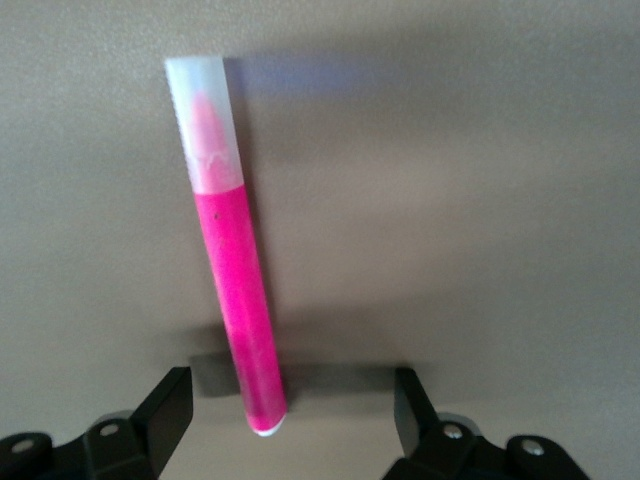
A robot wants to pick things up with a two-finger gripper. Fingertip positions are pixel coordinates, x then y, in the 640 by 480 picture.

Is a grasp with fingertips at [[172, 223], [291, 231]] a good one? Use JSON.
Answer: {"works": true}

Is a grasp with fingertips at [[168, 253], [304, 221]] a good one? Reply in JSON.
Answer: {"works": true}

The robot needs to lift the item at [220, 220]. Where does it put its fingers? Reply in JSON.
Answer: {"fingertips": [[187, 275], [293, 268]]}

